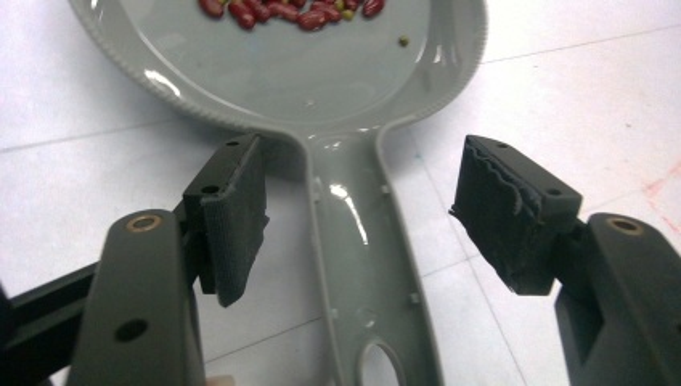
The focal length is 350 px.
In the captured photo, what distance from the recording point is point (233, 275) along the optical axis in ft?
0.255

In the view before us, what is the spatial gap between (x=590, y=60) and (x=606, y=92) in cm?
2.3

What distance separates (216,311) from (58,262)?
5.4 cm

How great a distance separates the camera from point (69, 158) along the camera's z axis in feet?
0.416

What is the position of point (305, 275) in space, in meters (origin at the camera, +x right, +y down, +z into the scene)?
(-0.013, 0.031, 0.130)

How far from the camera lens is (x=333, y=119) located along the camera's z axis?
0.158 m

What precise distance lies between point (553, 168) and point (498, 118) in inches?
1.44

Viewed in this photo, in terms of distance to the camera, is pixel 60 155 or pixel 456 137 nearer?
pixel 60 155

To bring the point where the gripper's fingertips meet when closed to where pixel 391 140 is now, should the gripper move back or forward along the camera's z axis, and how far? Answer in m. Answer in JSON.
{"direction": "forward", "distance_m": 0.053}

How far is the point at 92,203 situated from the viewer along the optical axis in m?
0.123

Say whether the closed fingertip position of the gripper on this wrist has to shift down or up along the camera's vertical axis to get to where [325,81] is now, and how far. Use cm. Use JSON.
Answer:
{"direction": "up", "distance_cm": 4.8}

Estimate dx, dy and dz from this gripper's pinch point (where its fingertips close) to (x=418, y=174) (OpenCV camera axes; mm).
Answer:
(30, -4, 49)

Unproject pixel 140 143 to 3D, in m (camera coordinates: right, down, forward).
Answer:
(-0.078, -0.019, 0.135)

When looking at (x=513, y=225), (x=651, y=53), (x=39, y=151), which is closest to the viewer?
(x=513, y=225)

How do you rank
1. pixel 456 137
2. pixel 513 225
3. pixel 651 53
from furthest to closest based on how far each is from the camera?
pixel 651 53 → pixel 456 137 → pixel 513 225

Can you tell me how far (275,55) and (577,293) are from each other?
0.490 ft

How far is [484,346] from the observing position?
134 millimetres

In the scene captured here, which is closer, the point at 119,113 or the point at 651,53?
the point at 119,113

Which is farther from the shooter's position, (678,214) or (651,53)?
(651,53)

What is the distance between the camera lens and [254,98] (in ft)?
0.504

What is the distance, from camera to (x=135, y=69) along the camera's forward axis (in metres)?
0.128

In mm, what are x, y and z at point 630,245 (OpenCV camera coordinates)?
(55, 10, 65)

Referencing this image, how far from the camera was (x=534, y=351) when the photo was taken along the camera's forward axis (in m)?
0.138

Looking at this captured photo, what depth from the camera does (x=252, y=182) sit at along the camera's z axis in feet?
0.303

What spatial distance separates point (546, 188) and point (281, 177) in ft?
0.312

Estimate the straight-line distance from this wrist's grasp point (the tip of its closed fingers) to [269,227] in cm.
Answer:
4.5

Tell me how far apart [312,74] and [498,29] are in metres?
0.119
